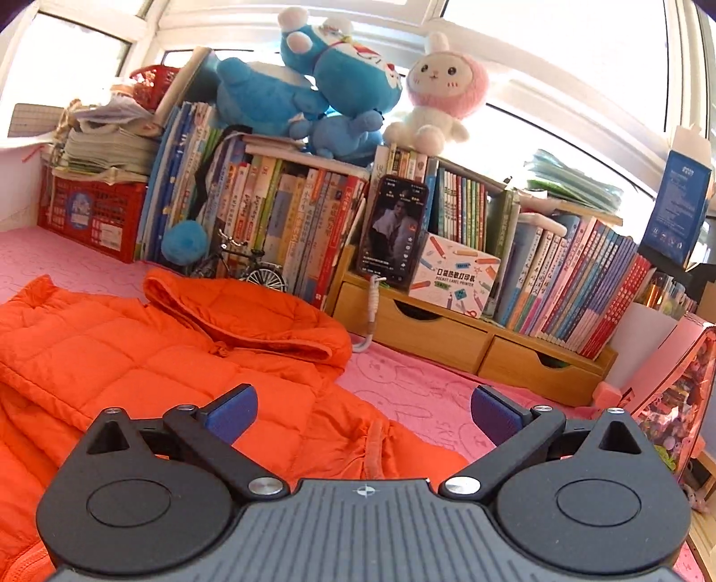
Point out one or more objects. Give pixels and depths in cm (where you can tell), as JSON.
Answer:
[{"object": "jacket", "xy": [148, 358], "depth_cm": 20.4}, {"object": "pink box", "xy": [671, 385]}, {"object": "phone", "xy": [394, 231], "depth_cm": 49.4}, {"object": "sleeve cuff", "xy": [374, 452]}]

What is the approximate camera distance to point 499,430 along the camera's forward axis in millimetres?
103

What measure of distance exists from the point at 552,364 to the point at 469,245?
0.242 metres

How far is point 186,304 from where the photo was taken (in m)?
0.327

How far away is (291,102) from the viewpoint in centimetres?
44.6

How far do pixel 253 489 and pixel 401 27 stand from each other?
74.8 centimetres

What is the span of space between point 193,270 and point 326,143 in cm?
29.6

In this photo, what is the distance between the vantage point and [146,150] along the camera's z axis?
1.466ft

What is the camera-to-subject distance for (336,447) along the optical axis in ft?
0.626

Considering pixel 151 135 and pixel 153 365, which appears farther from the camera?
pixel 151 135

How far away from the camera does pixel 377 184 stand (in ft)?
1.656

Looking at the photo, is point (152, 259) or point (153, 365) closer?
point (153, 365)

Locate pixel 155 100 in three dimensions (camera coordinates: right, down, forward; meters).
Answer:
(-0.384, -0.379, 0.429)

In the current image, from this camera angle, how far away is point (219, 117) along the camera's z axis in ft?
1.492

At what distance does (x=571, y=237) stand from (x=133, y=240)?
72.9 centimetres

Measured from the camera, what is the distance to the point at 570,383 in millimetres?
474

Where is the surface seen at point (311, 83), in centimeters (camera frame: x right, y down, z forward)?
(-9.2, -37.7, 46.3)

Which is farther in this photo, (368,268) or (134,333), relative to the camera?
(368,268)
